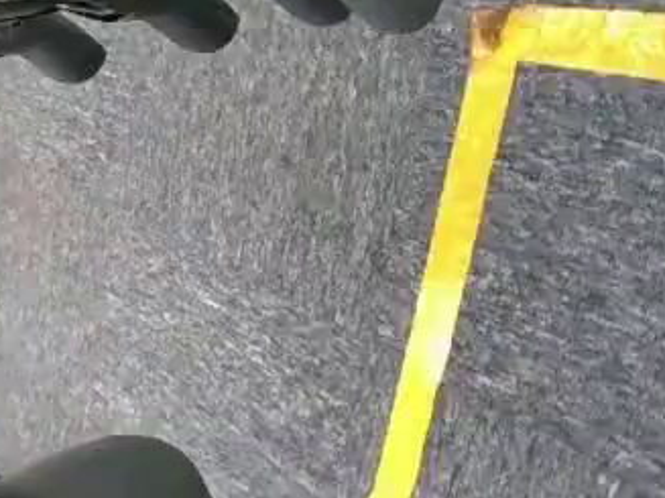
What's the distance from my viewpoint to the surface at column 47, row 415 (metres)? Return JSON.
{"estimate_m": 1.457}
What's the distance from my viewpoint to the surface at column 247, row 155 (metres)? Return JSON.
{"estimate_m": 1.091}
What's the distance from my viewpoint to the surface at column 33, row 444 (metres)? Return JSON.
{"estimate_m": 1.494}
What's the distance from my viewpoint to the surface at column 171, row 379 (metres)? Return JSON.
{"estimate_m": 1.201}
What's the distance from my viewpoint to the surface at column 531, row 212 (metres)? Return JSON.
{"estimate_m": 0.794}
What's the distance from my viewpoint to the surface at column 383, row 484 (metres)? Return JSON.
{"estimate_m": 0.914}
